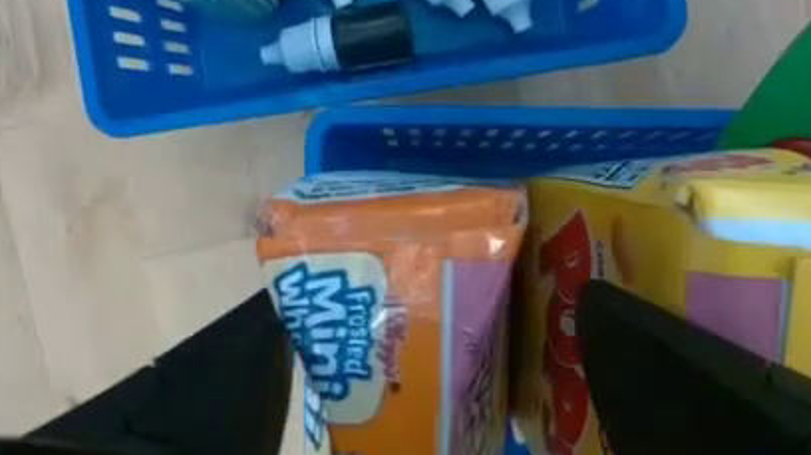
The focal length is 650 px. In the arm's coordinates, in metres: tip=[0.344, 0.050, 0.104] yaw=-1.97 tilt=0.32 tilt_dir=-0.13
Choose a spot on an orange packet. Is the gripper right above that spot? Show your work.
Orange packet: at (388, 346)
Going straight down, the gripper lands at: (432, 303)
Offset right in the image ≈ -0.006 m
Offset up in the image ≈ -0.001 m
Image right, in the arm's axes = (cos(yaw), sin(yaw)) = (cos(-1.97), sin(-1.97)) = (-0.389, -0.921)
Image up, in the arm's axes = (-sin(yaw), cos(yaw)) = (0.921, -0.389)
Move = offset right · image right + offset up · image up = -0.006 · (-0.389, -0.921) + (-0.001) · (0.921, -0.389) = (0.001, 0.006) m
New position = tip + move = (0.344, 0.050) + (0.001, 0.006) = (0.345, 0.056) m
Distance to move = √(0.001² + 0.006²) = 0.006 m
Lined up (within 0.02 m)? 0.006 < 0.02, so yes
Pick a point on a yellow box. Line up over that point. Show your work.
Yellow box: at (726, 304)
Going straight down, the gripper lands at: (432, 303)
Offset right in the image ≈ 0.040 m
Offset up in the image ≈ 0.005 m
Image right, in the arm's axes = (cos(yaw), sin(yaw)) = (cos(-1.97), sin(-1.97)) = (-0.389, -0.921)
Image up, in the arm's axes = (-sin(yaw), cos(yaw)) = (0.921, -0.389)
Move = offset right · image right + offset up · image up = 0.040 · (-0.389, -0.921) + 0.005 · (0.921, -0.389) = (-0.011, -0.039) m
New position = tip + move = (0.344, 0.050) + (-0.011, -0.039) = (0.333, 0.011) m
Distance to move = √((-0.011)² + (-0.039)²) = 0.041 m
Lined up to begin with (within 0.02 m)? 0.041 ≥ 0.02, so no
